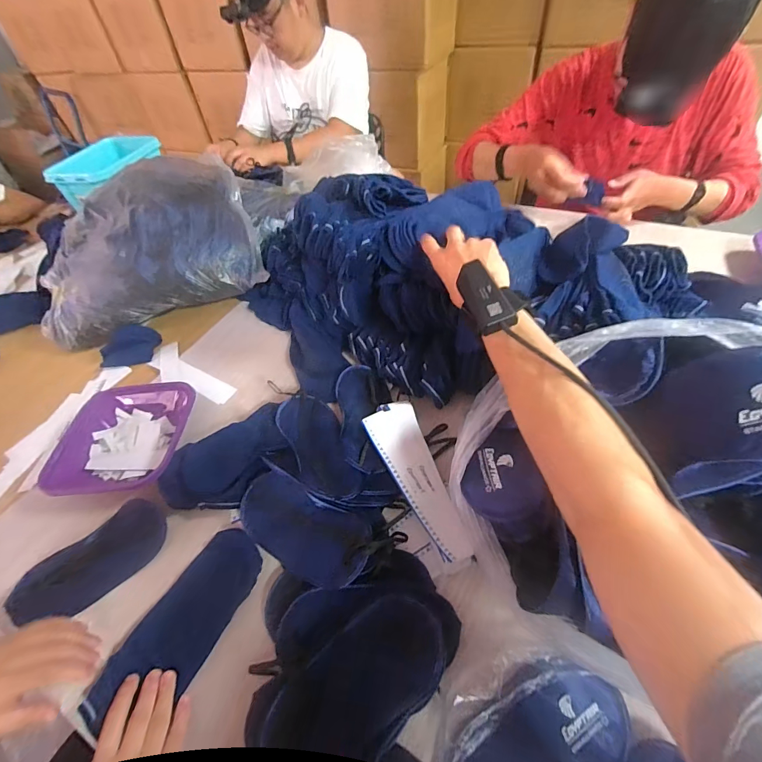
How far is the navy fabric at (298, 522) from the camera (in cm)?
46.1
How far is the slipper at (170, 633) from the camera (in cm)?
42.8
